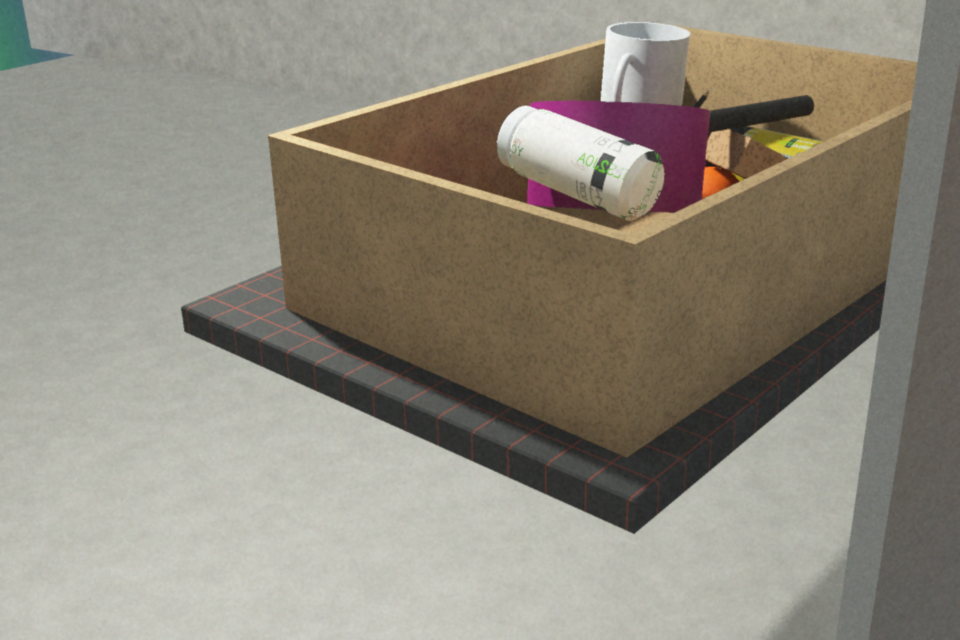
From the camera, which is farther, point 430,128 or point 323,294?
point 430,128

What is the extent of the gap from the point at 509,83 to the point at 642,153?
1.065ft

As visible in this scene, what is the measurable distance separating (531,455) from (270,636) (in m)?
1.157

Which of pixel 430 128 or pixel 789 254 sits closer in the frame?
pixel 789 254

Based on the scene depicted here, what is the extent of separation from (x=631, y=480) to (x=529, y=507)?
4.513 ft

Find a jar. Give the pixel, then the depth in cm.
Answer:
[581,162], 96.7 cm

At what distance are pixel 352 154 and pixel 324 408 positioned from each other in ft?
5.287

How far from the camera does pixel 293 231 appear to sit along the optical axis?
1.060 metres

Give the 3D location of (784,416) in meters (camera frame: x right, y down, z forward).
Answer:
(0.644, 0.204, 2.469)

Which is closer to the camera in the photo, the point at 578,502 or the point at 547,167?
the point at 578,502

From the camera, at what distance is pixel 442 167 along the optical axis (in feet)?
3.925

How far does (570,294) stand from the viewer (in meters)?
0.847

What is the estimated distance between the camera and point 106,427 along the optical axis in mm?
2489

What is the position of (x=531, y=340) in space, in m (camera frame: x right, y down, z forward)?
(0.039, 0.016, 0.891)

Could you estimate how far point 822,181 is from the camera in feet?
3.197

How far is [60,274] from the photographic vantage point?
324.3cm

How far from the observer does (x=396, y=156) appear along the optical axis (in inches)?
45.01

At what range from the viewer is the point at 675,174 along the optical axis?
1045 mm
